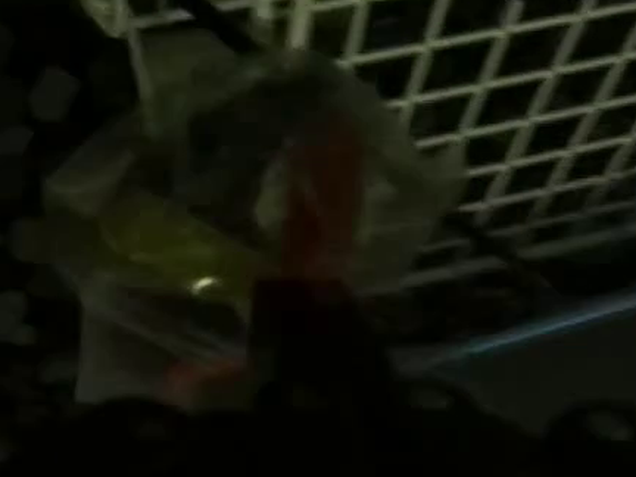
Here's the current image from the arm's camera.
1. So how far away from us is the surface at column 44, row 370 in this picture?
1.11m
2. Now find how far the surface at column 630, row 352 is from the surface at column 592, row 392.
0.08m
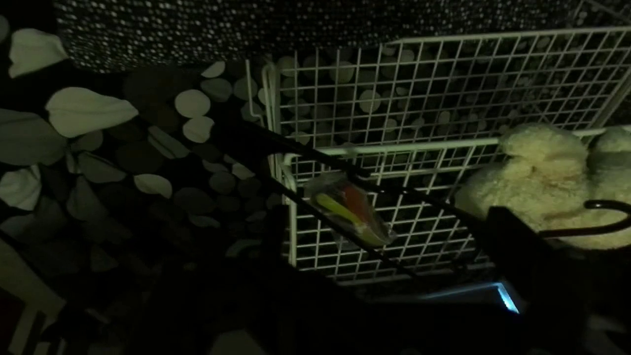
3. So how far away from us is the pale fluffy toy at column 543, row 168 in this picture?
0.31m
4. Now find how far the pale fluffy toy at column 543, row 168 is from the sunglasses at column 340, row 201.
0.18m
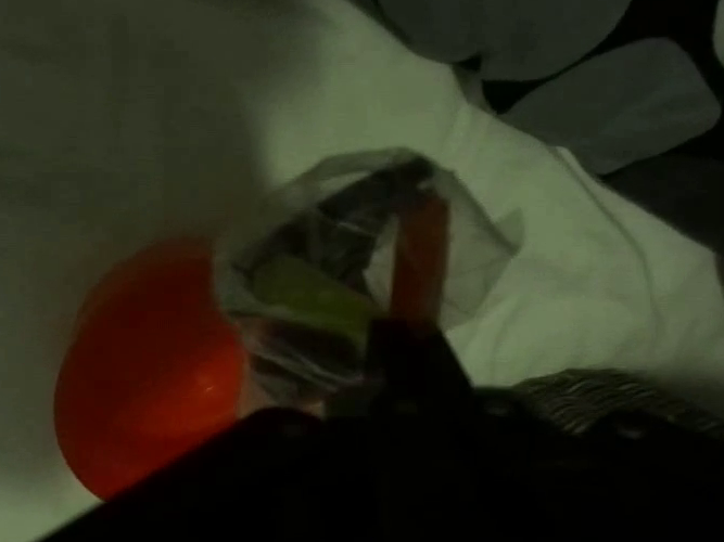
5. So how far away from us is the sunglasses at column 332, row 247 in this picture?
0.16m
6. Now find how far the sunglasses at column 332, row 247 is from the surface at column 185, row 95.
0.17m
